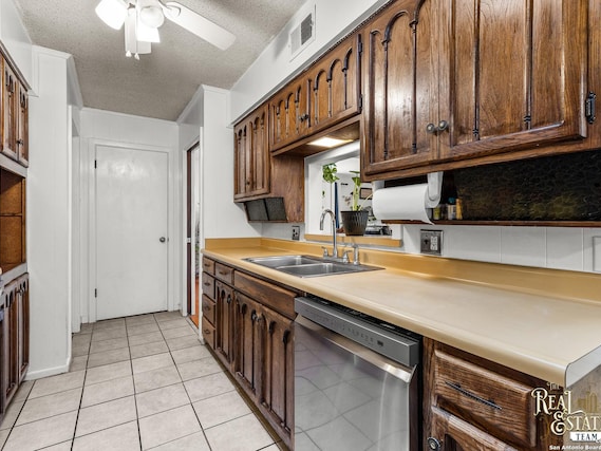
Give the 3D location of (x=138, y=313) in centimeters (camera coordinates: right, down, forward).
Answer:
(-196, 106, 403)

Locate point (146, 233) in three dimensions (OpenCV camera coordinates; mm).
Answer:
(-1885, 102, 4056)

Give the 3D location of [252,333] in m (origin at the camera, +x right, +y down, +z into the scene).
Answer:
(-0.28, 0.63, 1.95)

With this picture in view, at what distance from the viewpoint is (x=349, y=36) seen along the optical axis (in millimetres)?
1670

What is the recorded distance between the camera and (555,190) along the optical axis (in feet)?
3.60

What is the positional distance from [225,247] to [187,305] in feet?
4.07

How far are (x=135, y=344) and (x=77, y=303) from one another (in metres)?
0.97

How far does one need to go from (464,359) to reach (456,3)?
115cm

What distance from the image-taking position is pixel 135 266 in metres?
4.01

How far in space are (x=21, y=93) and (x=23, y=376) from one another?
198cm

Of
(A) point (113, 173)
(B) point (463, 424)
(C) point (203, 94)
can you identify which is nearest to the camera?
(B) point (463, 424)

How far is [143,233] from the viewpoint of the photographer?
4.04 metres

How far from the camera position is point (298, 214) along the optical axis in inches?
103

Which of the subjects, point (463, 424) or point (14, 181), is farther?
point (14, 181)

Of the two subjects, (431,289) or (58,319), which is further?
(58,319)

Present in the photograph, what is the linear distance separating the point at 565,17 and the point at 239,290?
1.95 metres

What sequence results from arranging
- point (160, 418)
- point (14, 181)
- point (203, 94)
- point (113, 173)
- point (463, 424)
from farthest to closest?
point (113, 173)
point (203, 94)
point (14, 181)
point (160, 418)
point (463, 424)

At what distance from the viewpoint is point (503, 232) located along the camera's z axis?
131cm

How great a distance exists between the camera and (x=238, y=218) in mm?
3317

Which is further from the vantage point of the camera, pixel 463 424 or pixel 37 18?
pixel 37 18

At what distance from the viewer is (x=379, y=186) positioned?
1.74 m

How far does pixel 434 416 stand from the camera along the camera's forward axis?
89cm

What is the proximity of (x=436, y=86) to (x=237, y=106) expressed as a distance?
2.21 m
